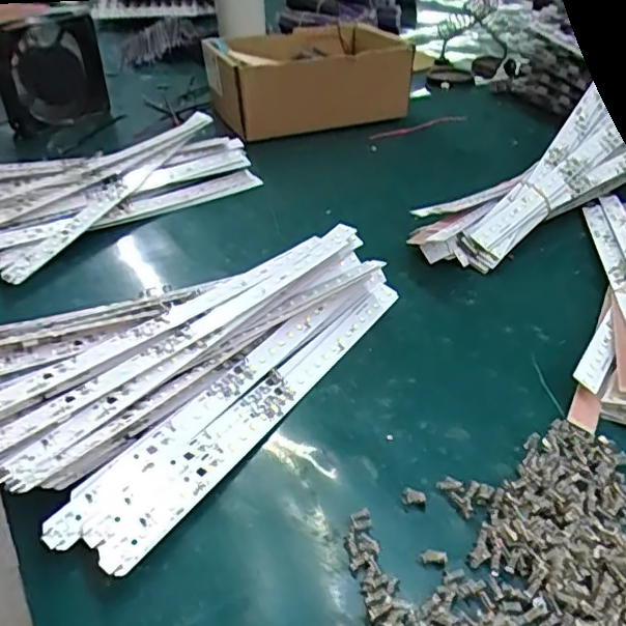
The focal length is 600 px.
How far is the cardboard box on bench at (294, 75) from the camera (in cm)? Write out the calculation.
Endpoints: (210, 92), (413, 68)
Real span: about 26.3 cm
Span in pixels = sqrt((413 - 210)^2 + (92 - 68)^2) = 204 px
Distance from the camera = focal length * real span / span in pixels = 600 * 26.3 / 204 = 77.4 cm
